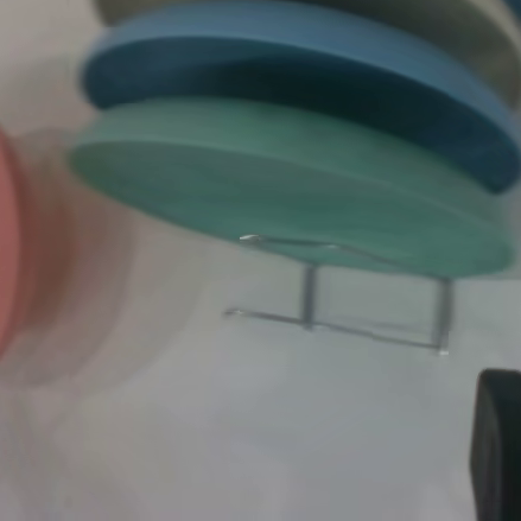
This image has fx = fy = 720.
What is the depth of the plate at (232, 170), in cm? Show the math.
Real size: about 16.8 cm
Edge pixels: (90, 127), (511, 242)
Apparent size = sqrt((511 - 90)^2 + (242 - 127)^2) = 436 px
Distance = focal length * real size / apparent size = 720 * 16.8 / 436 = 27.7 cm
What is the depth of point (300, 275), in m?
0.44
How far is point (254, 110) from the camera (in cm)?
24.7
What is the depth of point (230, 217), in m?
0.35
